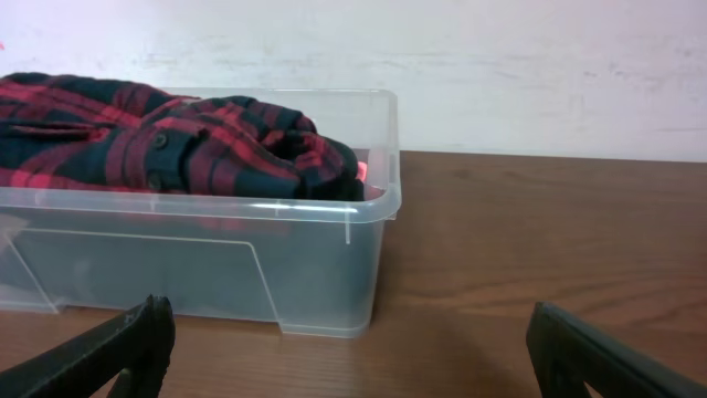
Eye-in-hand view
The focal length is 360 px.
The dark cloth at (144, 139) lies to the gripper's left.
For the jaws to point directly at the dark cloth, the camera frame direction is up.
Ignoring sideways offset, the dark cloth is ahead of the fingertips along the tool axis by 13.6 cm.
